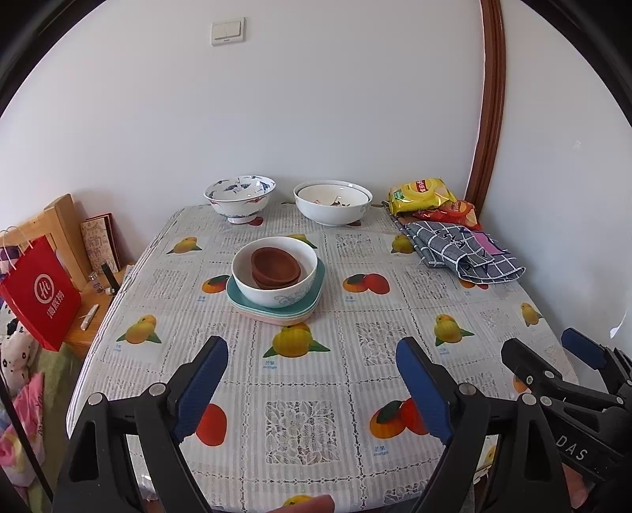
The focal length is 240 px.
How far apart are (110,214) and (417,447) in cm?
101.9

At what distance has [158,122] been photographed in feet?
1.615

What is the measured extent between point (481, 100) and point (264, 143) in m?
0.735

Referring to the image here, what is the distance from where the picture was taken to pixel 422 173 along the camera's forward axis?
680 millimetres

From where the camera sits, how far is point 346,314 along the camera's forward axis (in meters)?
0.369

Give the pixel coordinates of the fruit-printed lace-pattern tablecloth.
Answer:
[356, 284]

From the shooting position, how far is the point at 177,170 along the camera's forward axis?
0.595m

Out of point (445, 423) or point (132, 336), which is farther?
point (132, 336)

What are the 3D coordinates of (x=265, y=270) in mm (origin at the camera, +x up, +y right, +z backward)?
(5, -67, -342)

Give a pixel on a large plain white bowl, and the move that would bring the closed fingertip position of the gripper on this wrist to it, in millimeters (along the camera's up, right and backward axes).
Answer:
(333, 207), offset (178, 45, -377)

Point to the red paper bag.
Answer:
[42, 294]

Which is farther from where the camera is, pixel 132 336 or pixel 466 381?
pixel 132 336

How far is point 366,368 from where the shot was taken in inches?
11.58

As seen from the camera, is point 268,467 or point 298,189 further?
point 298,189

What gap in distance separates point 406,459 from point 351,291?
10.99 inches

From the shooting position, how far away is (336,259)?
1.558 ft

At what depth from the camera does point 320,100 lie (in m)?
0.529

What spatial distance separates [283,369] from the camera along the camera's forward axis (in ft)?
0.950

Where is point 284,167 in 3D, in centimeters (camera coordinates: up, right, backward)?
(30.5, -7.9, -63.9)

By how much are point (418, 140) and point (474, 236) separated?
34.2 cm
